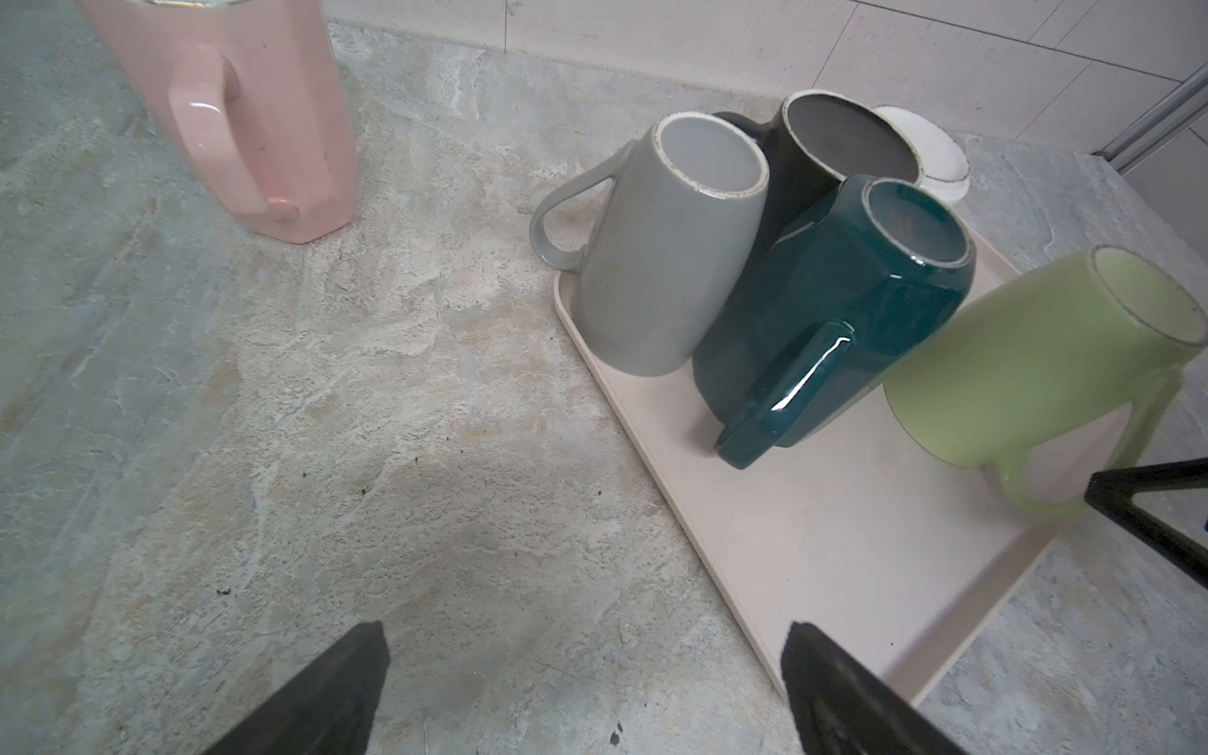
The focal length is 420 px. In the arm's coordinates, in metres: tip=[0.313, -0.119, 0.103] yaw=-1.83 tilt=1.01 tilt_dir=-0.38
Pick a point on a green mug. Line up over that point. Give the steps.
Green mug: at (1079, 341)
Going straight down, the gripper lands at: (536, 659)
Gap right in the image ~ 0.236 m
Gap up in the image ~ 0.115 m
Image right, in the arm's axes = (cos(yaw), sin(yaw)) = (cos(-1.83), sin(-1.83)) = (-0.256, -0.967)
Image up, in the arm's axes = (-sin(yaw), cos(yaw)) = (0.967, -0.256)
Move = gap right * image right + gap up * image up = 0.236 * (-0.256, -0.967) + 0.115 * (0.967, -0.256) = (0.051, -0.258) m
New position = tip + move = (0.313, -0.119) + (0.051, -0.258) = (0.364, -0.377) m
Length of the move = sqrt(0.051**2 + (-0.258)**2) = 0.263 m
Lined up to begin with (within 0.02 m)? 0.263 >= 0.02, so no
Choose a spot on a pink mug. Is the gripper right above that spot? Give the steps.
Pink mug: at (228, 67)
Going straight down, the gripper lands at: (536, 659)
Gap right in the image ~ -0.132 m
Gap up in the image ~ 0.178 m
Image right, in the arm's axes = (cos(yaw), sin(yaw)) = (cos(-1.83), sin(-1.83)) = (-0.256, -0.967)
Image up, in the arm's axes = (-sin(yaw), cos(yaw)) = (0.967, -0.256)
Move = gap right * image right + gap up * image up = -0.132 * (-0.256, -0.967) + 0.178 * (0.967, -0.256) = (0.206, 0.082) m
New position = tip + move = (0.313, -0.119) + (0.206, 0.082) = (0.519, -0.037) m
Length of the move = sqrt(0.206**2 + 0.082**2) = 0.222 m
Lined up (within 0.02 m)? 0.222 >= 0.02, so no
